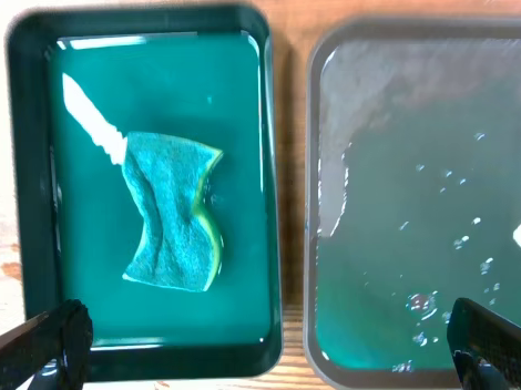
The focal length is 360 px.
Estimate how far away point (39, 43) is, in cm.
26.8
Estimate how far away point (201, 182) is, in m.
0.27
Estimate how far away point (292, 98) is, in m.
0.29
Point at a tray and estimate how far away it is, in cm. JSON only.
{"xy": [172, 334], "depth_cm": 29.6}
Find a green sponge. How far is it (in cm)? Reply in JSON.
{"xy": [170, 162], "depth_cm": 25.9}
